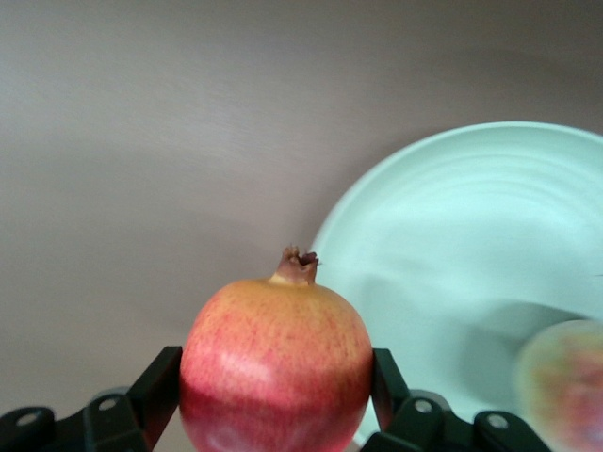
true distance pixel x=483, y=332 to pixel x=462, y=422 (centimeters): 14.1
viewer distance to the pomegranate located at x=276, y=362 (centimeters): 11.9
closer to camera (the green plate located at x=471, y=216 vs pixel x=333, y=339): pixel x=333, y=339
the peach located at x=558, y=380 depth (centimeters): 20.2
